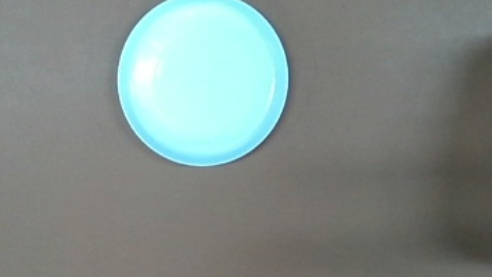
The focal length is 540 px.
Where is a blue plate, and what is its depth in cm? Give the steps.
Position in the image: (203, 68)
Opposite edges: (118, 78), (287, 78)
Size in pixels = 287 - 118 = 169 px
Physical size ≈ 18.4 cm
Depth = focal length * physical size / size in pixels = 540 * 18.4 / 169 = 58.8 cm
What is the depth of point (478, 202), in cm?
61.0
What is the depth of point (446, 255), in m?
0.62
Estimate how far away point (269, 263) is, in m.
0.63
